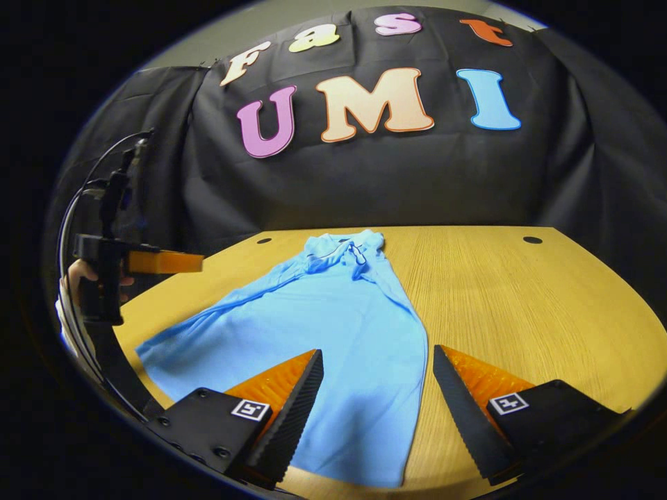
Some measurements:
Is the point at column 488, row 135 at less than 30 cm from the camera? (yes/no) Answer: no
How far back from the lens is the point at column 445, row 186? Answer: Roughly 56.1 cm from the viewpoint.
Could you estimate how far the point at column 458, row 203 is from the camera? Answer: Looks like 56.7 cm.
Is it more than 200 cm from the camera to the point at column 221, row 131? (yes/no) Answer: no
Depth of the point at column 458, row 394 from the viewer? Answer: The depth is 7.5 cm.
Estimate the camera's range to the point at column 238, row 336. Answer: 28.3 cm or so.
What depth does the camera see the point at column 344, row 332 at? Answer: The camera is 26.3 cm from the point at column 344, row 332.
